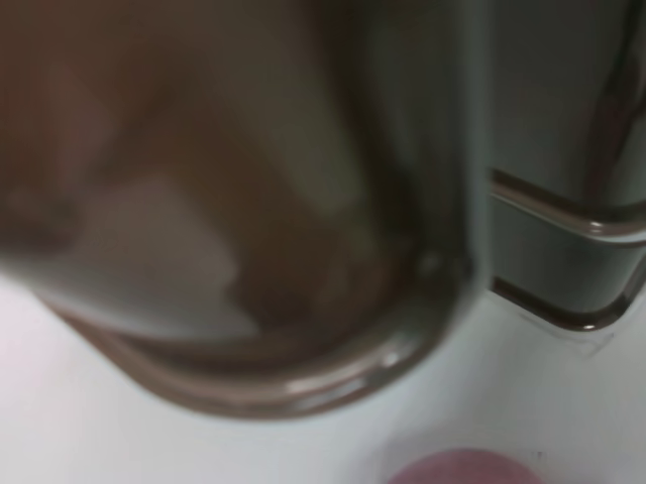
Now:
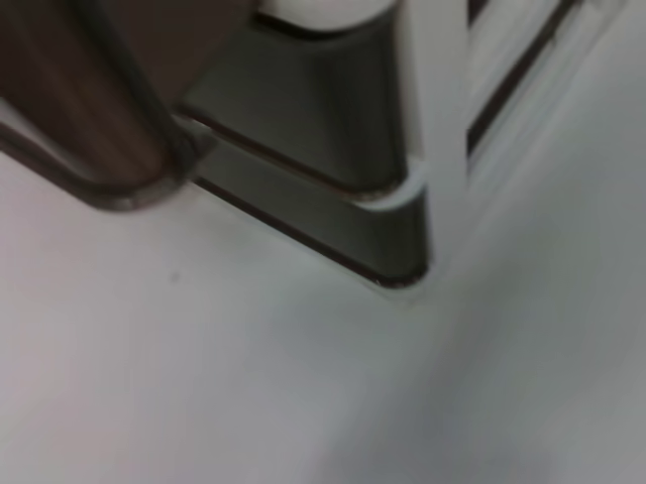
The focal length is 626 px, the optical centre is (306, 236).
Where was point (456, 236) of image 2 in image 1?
out of view
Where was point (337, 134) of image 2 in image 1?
[607, 131]
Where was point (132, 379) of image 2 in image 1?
[212, 435]
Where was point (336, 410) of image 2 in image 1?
out of view
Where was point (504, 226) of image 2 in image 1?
out of view
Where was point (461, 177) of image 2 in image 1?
out of view
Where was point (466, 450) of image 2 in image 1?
out of view
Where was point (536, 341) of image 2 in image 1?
out of view
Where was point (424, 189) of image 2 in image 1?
out of view
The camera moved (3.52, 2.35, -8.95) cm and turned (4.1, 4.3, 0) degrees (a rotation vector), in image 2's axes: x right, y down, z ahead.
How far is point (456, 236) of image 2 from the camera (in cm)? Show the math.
Same point in image 1: out of view, so can't triangulate
Depth ≈ 32.3 cm
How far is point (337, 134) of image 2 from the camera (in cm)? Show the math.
Same point in image 1: (607, 131)
Lens distortion: small
Corrected for the turn = (607, 131) rotated by (-4.1, -4.3, 0) degrees = (549, 179)
Disparity in x = 549 - 337 = 212 px
Pixels from centre = 549 - 306 = 243 px
Depth = (focal length · move right - pixels from centre · move ahead) / disparity = (626 · 3.52 - 243 · (-8.95)) / 212 = (2203.52 - (-2174.85)) / 212 = 4378.37 / 212 = 20.7 cm
